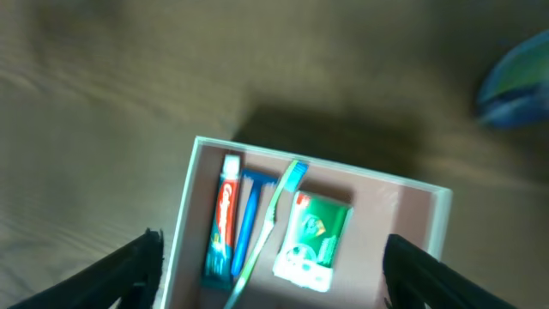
1. From the viewpoint of someone looking back toward the camera, is the green soap packet located at 319,215 left of the red-and-white toothpaste tube?
yes
2. If you scatter-plot the objects' pixel coordinates on matplotlib's default y-up axes without inverting them, which of the green soap packet located at 319,215 or the red-and-white toothpaste tube is plotted higher?
the red-and-white toothpaste tube
3. Would pulling the container located at 401,205 to the right bring it closer to the centre of the photo?
no
4. To find the container located at 401,205 in a copy of this photo flipped top-to-bottom, should you look on the left or right?
right
5. If a tracker's offset is estimated x minus true x (rightward positive), and it put the estimate on the red-and-white toothpaste tube when the truth was the green soap packet located at 319,215, is the offset negative or positive?
negative
